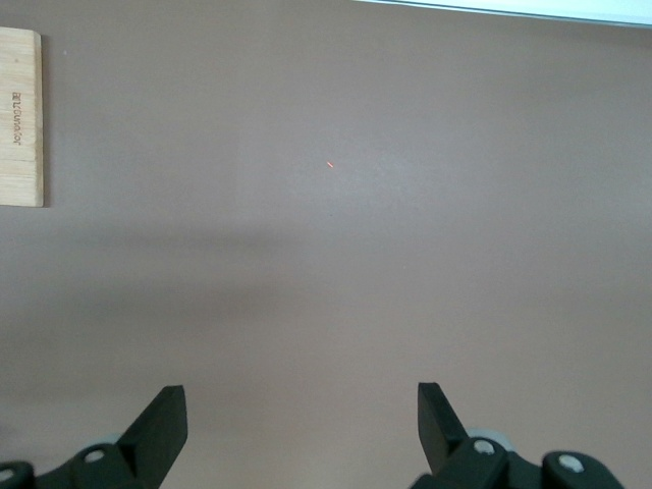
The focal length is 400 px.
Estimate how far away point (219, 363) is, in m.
0.604
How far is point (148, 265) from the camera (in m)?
0.582
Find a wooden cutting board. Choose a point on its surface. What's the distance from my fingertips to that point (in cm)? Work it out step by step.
Where the fingertips would meet: at (302, 389), depth ≈ 16.4 cm
Wooden cutting board: at (21, 99), depth ≈ 53.6 cm
Ahead = object depth - fingertip depth = 53.6 - 16.4 = 37.2 cm
Right of the fingertips ≈ -41.0 cm
Down from the fingertips ≈ -26.1 cm
Total distance = √(ahead² + right² + down²) = √(37.2² + (-41.0)² + (-26.1)²) = 61.2 cm
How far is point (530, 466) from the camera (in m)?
0.104
